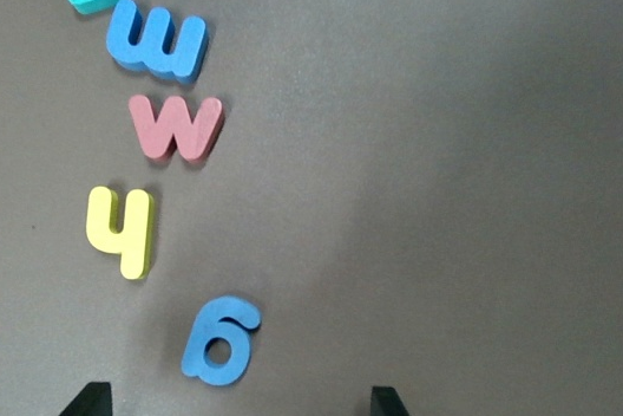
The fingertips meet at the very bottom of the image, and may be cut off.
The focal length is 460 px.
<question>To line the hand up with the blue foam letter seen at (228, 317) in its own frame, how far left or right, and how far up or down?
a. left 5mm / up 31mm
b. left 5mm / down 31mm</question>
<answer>a. left 5mm / up 31mm</answer>
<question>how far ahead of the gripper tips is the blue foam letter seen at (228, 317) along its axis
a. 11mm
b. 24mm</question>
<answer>a. 11mm</answer>
